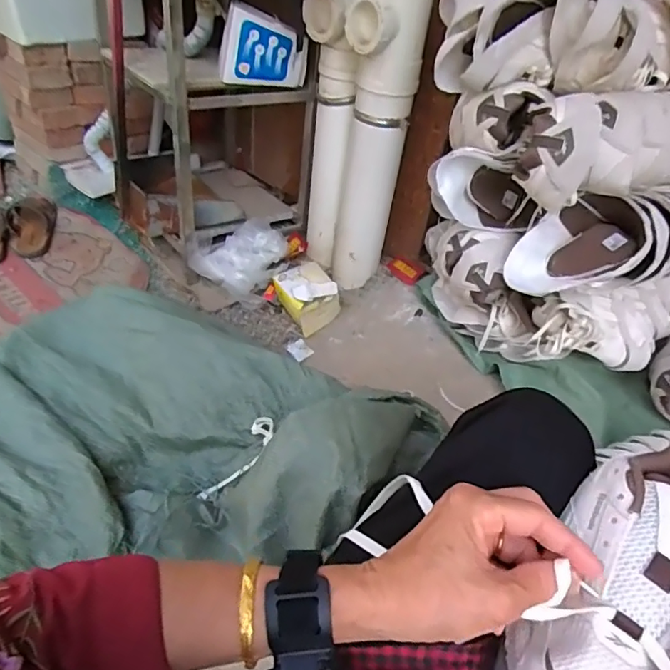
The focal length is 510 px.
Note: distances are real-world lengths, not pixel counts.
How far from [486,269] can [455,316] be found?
15.9 cm

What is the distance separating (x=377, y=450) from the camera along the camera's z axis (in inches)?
24.04

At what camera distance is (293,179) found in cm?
147.5

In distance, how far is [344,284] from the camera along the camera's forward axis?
122.1 cm

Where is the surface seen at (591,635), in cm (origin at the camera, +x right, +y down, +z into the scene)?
(14.8, 17.3, 29.7)

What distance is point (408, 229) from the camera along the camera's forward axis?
3.923ft

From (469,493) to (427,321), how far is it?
2.654 feet

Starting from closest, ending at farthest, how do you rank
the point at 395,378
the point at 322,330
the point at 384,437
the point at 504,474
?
the point at 504,474 → the point at 384,437 → the point at 395,378 → the point at 322,330

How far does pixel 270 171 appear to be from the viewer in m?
1.51

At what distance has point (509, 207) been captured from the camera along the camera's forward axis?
895 millimetres

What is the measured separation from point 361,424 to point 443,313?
44.5cm

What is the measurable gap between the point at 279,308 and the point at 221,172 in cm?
57.0

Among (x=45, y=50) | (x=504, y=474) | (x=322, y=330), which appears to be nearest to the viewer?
(x=504, y=474)

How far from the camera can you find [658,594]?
0.30 m

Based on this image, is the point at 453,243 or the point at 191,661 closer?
the point at 191,661

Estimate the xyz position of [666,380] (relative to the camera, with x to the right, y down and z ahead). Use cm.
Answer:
(53.9, 7.5, 83.7)

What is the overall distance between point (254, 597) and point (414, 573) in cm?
9.0

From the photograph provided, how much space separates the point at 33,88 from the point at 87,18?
8.96 inches

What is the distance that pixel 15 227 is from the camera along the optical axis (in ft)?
4.42

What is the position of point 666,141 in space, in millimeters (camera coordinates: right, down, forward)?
(451, -264, 700)

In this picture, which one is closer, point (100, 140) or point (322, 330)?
point (322, 330)

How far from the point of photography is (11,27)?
1228mm

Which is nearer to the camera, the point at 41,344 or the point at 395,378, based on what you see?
the point at 41,344
